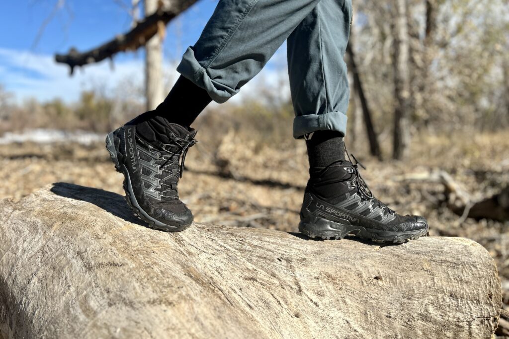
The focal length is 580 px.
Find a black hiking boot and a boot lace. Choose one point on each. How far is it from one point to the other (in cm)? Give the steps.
Black hiking boot: at (352, 209), depth ≈ 139.7 cm
Boot lace: at (364, 185), depth ≈ 145.5 cm
Difference in the image plane ≈ 6.9 cm
Depth difference = 145.5 - 139.7 = 5.8 cm
Distance = sqrt(difference in the image plane^2 + depth difference^2) = sqrt(6.9^2 + 5.8^2) = 9.0 cm
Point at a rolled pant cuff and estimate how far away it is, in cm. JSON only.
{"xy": [204, 78], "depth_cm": 121.0}
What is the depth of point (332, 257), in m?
1.334
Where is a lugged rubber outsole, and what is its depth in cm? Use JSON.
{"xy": [360, 232], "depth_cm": 141.8}
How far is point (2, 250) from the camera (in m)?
1.302
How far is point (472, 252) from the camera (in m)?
1.355
